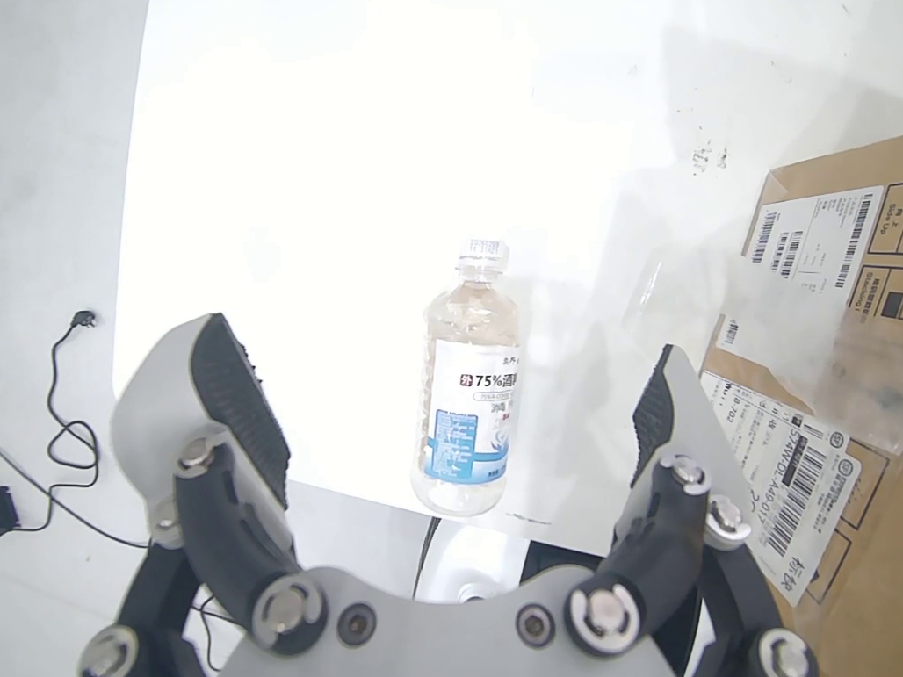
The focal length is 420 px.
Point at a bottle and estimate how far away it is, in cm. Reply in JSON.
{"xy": [471, 368], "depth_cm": 25.4}
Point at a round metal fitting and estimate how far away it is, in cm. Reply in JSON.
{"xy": [108, 658], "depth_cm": 6.0}
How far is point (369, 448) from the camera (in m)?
0.338
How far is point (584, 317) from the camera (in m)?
0.309
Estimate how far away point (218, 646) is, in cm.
116.0
